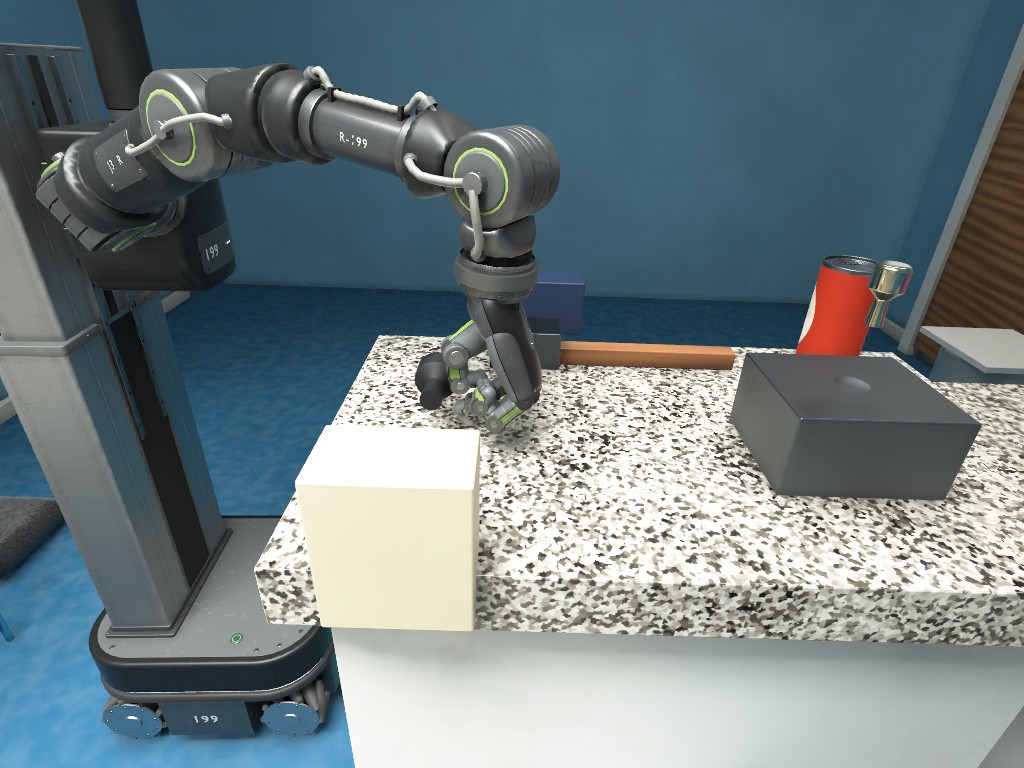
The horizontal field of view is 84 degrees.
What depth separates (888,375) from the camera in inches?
19.86

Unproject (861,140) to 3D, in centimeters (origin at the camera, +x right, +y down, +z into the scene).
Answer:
(187.2, -130.4, 306.2)

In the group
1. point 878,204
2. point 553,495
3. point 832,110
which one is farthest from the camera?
point 878,204

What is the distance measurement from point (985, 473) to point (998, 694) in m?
0.189

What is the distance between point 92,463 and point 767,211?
334.5cm

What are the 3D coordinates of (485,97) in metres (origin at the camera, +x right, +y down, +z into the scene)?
(-0.138, -1.494, 2.981)

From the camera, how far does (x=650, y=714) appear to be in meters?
0.513

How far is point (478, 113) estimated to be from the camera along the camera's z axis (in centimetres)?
301.7

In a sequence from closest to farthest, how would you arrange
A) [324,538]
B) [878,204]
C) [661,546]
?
[324,538], [661,546], [878,204]

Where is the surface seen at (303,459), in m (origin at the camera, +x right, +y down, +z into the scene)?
(-0.709, 0.257, 1.944)

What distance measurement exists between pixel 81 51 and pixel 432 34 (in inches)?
94.71

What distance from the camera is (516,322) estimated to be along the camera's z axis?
1.458 ft

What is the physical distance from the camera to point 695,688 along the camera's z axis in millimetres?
494

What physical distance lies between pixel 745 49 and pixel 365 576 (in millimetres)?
3339

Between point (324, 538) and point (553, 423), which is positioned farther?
point (553, 423)

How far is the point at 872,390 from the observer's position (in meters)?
0.478

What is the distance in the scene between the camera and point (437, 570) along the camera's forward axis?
348mm

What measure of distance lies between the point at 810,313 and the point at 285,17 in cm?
313.6

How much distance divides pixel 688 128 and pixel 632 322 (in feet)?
3.488

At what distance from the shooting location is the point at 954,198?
2.732 m

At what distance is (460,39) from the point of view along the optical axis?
9.380 feet

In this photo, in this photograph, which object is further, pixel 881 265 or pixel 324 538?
pixel 881 265

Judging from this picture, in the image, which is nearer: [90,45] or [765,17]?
[90,45]
